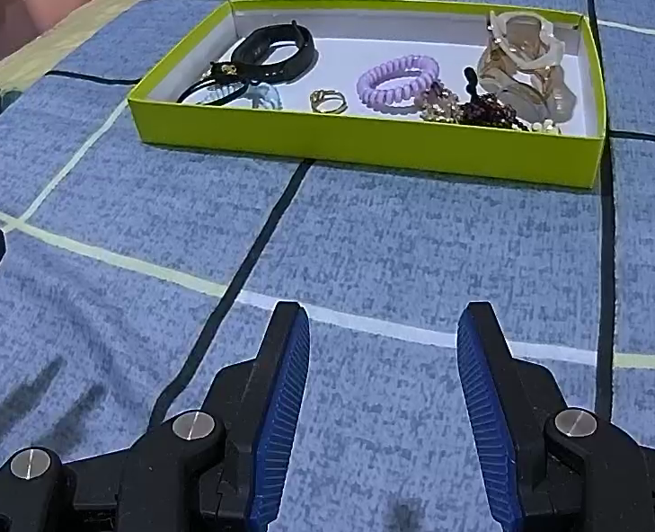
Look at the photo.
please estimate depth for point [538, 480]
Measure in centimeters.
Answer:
7.2cm.
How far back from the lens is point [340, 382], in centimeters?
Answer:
21.3cm.
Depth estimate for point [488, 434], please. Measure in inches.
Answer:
3.5in.
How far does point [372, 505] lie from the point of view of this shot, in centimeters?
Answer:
18.0cm.
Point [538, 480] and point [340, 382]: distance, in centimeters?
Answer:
14.4cm.
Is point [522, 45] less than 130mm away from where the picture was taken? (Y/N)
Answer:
N.
